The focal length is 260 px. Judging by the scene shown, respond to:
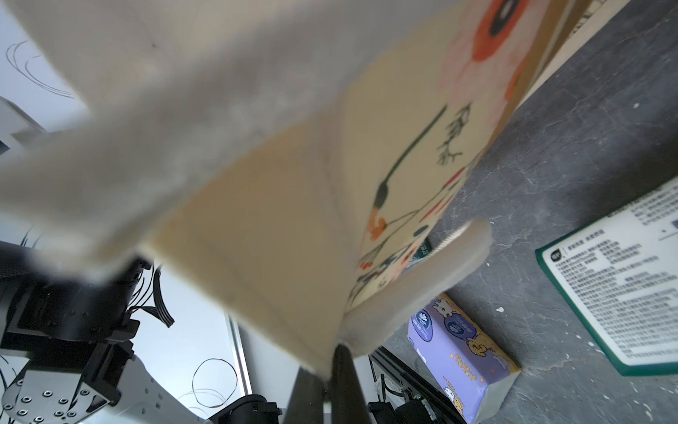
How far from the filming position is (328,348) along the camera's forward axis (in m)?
0.083

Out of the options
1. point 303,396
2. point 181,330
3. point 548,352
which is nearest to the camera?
point 303,396

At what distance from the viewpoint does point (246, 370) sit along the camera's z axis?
27.42 inches

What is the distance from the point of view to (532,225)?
27.4 centimetres

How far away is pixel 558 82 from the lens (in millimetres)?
230

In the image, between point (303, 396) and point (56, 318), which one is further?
point (56, 318)

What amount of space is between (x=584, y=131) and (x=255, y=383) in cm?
84.9

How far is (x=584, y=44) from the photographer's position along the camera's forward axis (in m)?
0.210

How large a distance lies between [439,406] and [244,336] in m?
0.517

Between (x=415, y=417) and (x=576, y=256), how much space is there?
1.546 feet

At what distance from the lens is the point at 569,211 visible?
241 millimetres

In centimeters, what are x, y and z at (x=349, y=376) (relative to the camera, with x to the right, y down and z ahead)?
(0.3, 4.6, 7.7)

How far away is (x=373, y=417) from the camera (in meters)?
0.512

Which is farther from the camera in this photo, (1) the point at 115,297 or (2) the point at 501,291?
(2) the point at 501,291

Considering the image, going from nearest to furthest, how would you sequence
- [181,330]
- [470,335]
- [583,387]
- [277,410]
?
[583,387] → [470,335] → [277,410] → [181,330]

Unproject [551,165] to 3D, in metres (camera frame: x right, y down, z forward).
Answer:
(0.195, -0.040, 0.247)

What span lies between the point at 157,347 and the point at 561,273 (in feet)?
2.792

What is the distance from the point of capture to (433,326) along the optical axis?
370 mm

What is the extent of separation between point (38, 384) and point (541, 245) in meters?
0.465

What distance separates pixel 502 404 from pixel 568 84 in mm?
374

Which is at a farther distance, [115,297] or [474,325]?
[474,325]

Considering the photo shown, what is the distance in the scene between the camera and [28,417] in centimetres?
19.5

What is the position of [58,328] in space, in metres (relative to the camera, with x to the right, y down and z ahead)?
(-0.225, 0.087, 0.189)
